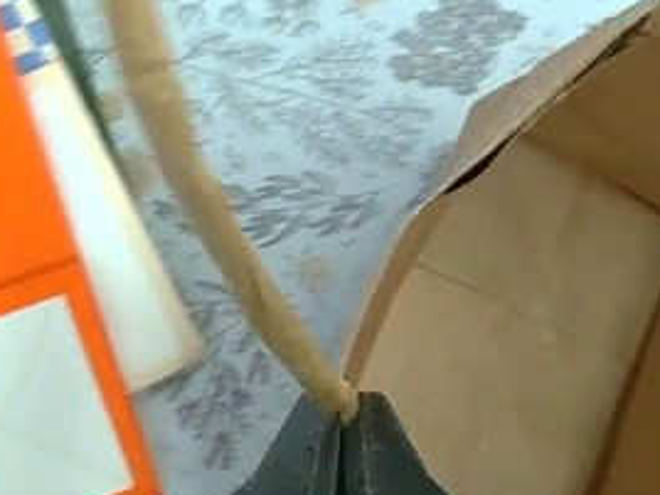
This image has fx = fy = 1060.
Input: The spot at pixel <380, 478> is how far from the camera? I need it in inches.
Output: The depth is 4.1 inches.
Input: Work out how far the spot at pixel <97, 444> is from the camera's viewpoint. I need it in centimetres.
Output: Roughly 46.1 centimetres from the viewpoint.
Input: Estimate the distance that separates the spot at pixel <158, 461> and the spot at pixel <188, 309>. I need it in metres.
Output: Approximately 0.071 metres.
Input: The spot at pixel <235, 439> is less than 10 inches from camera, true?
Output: no
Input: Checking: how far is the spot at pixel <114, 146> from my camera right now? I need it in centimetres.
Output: The depth is 50.8 centimetres.
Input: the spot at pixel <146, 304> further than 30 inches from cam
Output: no
